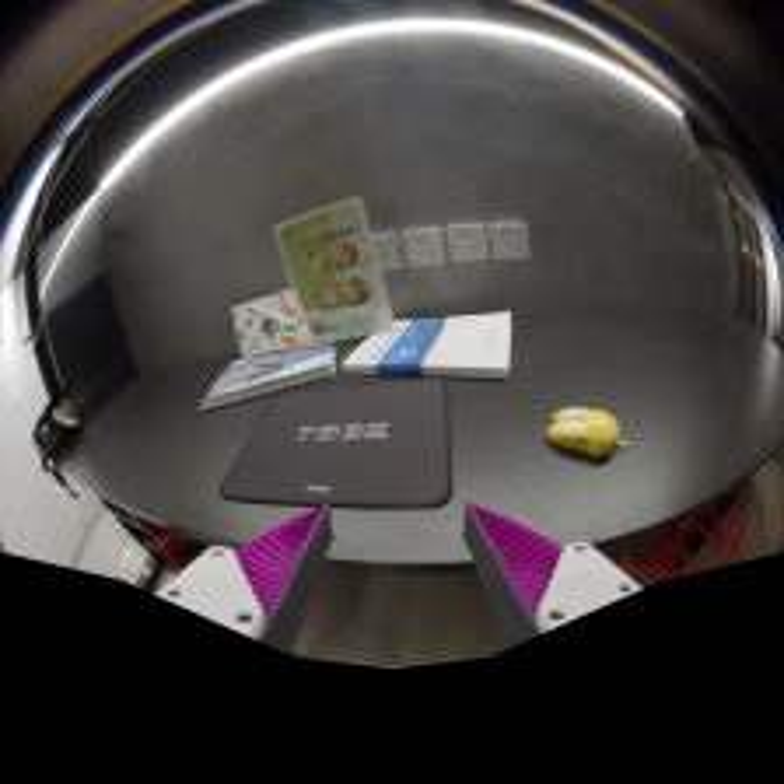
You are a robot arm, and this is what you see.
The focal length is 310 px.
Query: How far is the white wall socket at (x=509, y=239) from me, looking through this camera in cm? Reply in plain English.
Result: I'd say 60.7 centimeters.
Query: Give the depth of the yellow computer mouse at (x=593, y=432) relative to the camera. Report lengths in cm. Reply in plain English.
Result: Its depth is about 28.4 centimeters.
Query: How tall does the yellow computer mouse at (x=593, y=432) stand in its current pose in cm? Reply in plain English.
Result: Its top is 3.6 centimeters up.
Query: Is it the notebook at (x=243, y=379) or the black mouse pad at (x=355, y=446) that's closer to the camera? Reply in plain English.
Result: The black mouse pad is closer to the camera.
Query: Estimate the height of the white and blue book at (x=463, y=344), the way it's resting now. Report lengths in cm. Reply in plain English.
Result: Its top is 3.2 centimeters up.
